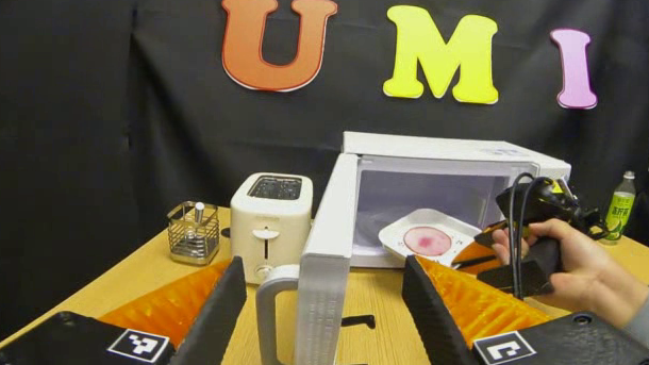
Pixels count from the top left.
(1) Distance, the green bottle at (621, 205) to the white toaster at (270, 218)?
(a) 73.0 cm (b) 120.6 cm
Solution: a
(2) Which is at a greater distance from the camera, the green bottle at (621, 205) or the spot at (64, 211)?
(a) the spot at (64, 211) (b) the green bottle at (621, 205)
Solution: a
(3) Tell me the distance from the viewpoint to the spot at (183, 283).
(a) 28.4 cm (b) 13.0 cm
Solution: b
(4) How far does the white toaster at (270, 218) lie from the point of view of this shot?
(a) 46.9 cm (b) 68.8 cm (c) 101.1 cm (d) 148.5 cm
Solution: a
(5) How far is the spot at (469, 21) from me, looking through this camera?
(a) 44.2 cm (b) 25.1 cm (c) 77.9 cm
Solution: c
(6) how far between the spot at (183, 283) and the spot at (363, 154)
(a) 38.9 cm (b) 80.1 cm
Solution: a
(7) If I'm looking through this camera, how far away is the spot at (363, 154)?
(a) 69.3 cm (b) 98.3 cm (c) 48.9 cm (d) 34.5 cm
Solution: c
(8) Which is closer to where the photo was taken from, the spot at (252, 231) or the spot at (334, 321)?
(a) the spot at (252, 231) (b) the spot at (334, 321)
Solution: b
